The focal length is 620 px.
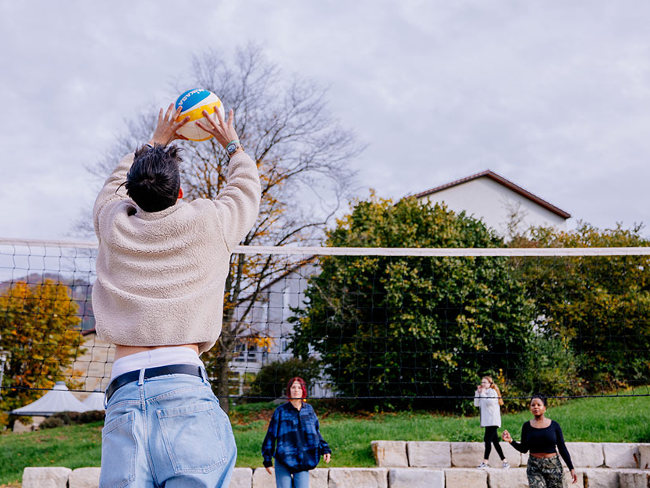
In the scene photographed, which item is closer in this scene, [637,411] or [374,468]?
[374,468]

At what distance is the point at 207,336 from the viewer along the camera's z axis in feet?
6.17

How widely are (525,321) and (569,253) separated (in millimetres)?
5240

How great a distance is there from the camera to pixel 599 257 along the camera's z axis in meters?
15.1

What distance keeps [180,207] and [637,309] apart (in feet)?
44.9

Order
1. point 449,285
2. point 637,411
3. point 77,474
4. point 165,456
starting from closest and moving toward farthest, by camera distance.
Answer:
point 165,456 < point 77,474 < point 637,411 < point 449,285

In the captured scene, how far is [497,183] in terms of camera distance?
26760 mm

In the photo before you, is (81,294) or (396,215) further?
(81,294)

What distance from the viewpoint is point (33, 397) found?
65.2 ft

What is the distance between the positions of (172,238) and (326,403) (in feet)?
40.3

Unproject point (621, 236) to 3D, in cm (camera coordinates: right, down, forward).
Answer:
(788, -19, 1663)

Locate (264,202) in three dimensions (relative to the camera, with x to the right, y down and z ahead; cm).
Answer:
(-141, -97, 1438)

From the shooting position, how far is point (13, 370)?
1904 cm

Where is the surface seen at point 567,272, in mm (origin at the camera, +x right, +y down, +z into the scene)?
(5575, 663, 14338)

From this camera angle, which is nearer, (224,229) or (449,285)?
(224,229)

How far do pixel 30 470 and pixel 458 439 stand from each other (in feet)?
19.3

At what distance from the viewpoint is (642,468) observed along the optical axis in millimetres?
8195

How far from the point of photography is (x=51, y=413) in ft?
59.3

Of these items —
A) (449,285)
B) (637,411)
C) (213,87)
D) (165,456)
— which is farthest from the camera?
(213,87)

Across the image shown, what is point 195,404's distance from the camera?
1716 mm

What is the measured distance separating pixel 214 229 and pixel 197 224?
62 millimetres

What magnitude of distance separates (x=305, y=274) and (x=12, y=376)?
952cm

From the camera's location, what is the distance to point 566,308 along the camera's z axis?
510 inches
